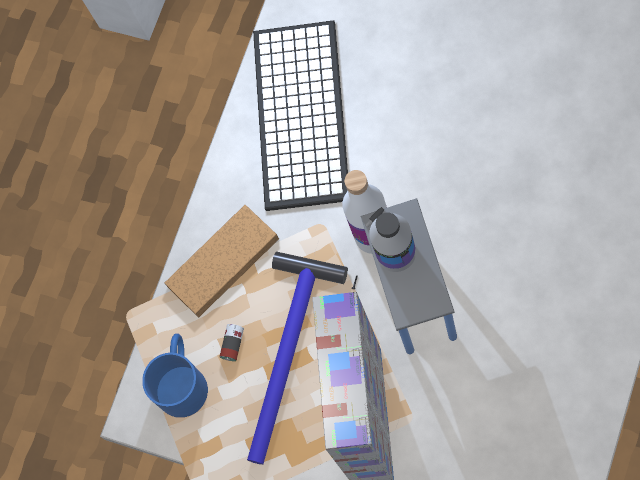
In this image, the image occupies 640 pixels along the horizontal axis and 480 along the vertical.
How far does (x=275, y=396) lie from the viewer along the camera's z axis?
212.0cm

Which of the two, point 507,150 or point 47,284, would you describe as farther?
point 47,284

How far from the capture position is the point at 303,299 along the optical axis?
7.089 feet

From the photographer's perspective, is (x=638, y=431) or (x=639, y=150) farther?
(x=638, y=431)

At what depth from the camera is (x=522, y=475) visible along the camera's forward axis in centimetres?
205.8

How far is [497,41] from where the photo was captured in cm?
227.3

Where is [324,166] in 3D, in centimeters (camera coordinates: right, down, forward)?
(0.7, -11.1, 223.0)

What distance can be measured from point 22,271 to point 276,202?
1.146 m

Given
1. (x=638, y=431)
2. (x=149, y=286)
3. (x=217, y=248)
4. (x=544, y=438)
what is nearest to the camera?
(x=544, y=438)

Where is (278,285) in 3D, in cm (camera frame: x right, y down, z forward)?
(-6.2, 6.8, 219.8)

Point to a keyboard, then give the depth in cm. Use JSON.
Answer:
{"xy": [300, 116], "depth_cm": 226.5}

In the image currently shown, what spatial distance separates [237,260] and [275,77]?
30.4cm

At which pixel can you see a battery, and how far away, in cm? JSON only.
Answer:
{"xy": [231, 342], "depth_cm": 215.4}

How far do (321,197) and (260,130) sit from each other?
14.9 cm

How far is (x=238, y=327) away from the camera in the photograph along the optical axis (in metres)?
2.161

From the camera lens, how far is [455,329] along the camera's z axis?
2.094m

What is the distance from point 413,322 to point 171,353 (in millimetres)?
371

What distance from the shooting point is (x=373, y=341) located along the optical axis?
6.658ft

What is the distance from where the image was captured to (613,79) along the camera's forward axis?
222.6 centimetres
